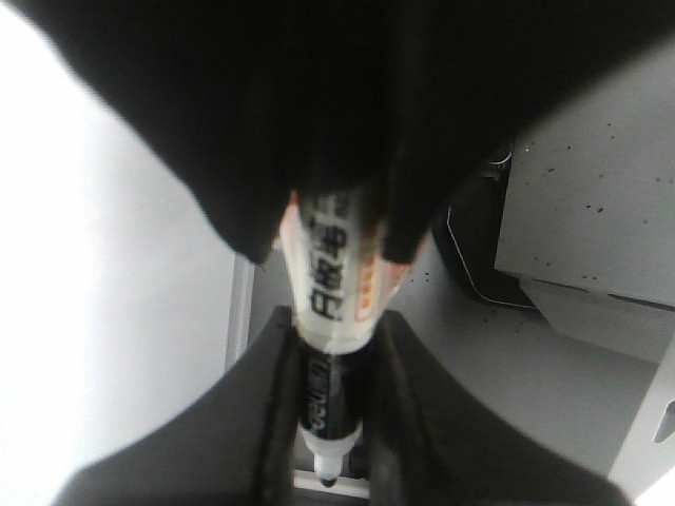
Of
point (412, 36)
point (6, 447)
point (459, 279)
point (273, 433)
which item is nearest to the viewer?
point (412, 36)

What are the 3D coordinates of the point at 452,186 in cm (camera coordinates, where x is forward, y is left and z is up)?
(6.2, -1.4, 0.5)

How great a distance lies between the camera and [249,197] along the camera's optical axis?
7.2 centimetres

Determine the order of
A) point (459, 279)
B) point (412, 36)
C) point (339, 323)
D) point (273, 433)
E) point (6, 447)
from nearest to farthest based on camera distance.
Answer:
point (412, 36) < point (273, 433) < point (339, 323) < point (6, 447) < point (459, 279)

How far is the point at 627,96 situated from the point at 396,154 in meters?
0.610

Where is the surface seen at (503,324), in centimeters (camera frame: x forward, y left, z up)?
(101.2, -32.2, -18.4)

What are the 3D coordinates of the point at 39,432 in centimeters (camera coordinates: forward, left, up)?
(27.0, 15.5, -10.5)

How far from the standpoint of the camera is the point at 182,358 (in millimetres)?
341

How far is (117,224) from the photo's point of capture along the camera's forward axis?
0.286 metres

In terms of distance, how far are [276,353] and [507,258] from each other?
29.59 inches

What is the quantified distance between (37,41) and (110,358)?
170 mm

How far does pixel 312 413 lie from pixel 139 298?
0.222 metres

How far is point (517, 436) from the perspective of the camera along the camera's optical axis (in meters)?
0.073

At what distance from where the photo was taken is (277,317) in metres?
0.113

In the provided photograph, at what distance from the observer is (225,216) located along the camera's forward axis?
0.249 feet

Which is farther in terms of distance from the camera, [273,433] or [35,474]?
[35,474]

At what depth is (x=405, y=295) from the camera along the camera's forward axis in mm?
1036

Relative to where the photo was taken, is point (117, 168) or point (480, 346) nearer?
point (117, 168)

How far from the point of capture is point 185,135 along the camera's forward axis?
0.198ft

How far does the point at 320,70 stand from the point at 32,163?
0.232 m

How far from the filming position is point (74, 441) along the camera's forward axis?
0.287 metres

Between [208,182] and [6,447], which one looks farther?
[6,447]
